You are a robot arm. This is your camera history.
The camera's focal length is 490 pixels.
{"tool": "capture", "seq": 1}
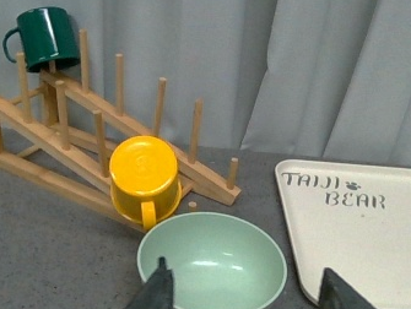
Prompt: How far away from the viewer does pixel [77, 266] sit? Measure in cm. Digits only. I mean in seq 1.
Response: 49.7

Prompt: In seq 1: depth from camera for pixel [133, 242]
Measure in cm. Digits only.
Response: 54.0

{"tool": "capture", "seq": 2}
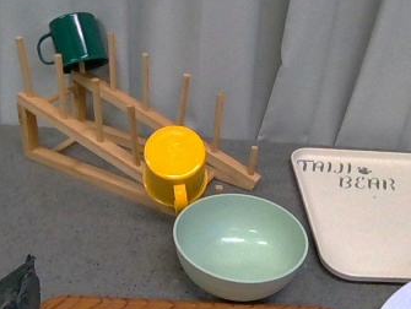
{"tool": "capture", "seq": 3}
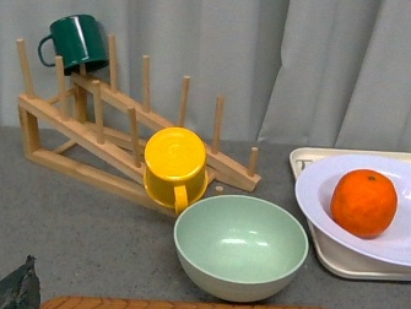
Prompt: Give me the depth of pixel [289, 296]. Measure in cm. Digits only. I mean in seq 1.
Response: 49.4

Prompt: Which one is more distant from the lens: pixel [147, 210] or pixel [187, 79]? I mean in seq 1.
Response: pixel [187, 79]

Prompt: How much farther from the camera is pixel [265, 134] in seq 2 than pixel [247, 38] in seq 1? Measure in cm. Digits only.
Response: 11.9

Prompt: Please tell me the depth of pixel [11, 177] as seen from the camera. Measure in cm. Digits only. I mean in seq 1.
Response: 62.8

